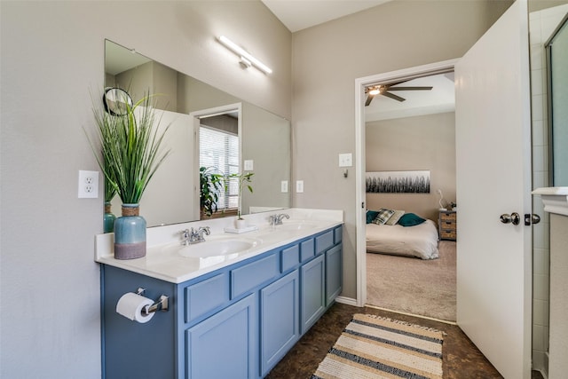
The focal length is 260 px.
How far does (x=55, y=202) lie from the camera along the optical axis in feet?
3.48

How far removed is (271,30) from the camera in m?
2.43

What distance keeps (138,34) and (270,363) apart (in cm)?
188

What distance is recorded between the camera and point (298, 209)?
8.78 feet

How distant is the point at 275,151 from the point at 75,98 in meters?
1.63

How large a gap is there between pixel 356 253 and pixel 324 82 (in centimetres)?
167

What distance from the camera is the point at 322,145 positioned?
2590mm

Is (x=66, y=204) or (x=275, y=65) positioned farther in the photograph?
(x=275, y=65)

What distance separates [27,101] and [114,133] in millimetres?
293

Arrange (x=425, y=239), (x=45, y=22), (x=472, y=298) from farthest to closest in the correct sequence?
(x=425, y=239), (x=472, y=298), (x=45, y=22)

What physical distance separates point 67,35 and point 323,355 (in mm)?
2144

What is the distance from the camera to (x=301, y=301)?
178 cm

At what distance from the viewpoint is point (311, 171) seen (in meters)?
2.64

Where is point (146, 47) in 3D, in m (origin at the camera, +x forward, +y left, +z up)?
(1.40, 0.72, 0.75)

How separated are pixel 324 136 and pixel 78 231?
2054 millimetres

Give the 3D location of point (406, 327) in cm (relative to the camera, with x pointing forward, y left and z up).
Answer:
(206, -95, -107)

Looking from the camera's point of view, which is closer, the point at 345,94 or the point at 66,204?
the point at 66,204

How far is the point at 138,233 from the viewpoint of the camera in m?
1.16

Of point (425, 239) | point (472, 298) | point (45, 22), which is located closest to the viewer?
point (45, 22)

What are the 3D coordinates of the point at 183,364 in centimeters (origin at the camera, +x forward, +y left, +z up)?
(97, 37, -64)

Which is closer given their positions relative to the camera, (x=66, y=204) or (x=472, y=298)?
(x=66, y=204)

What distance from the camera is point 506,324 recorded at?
58.7 inches

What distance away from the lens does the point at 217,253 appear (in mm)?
1559
